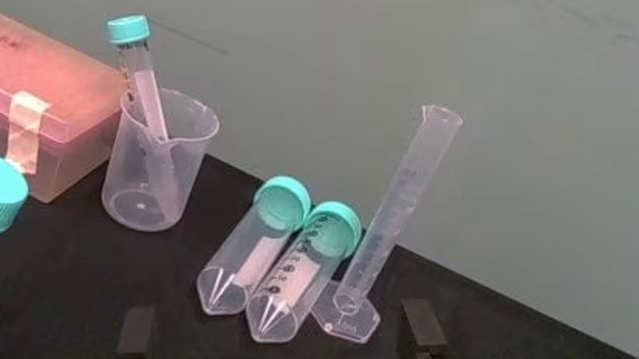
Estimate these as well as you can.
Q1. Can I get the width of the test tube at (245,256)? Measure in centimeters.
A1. Around 2.9 cm across.

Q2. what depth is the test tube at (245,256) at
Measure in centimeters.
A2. Somewhere near 34.7 cm.

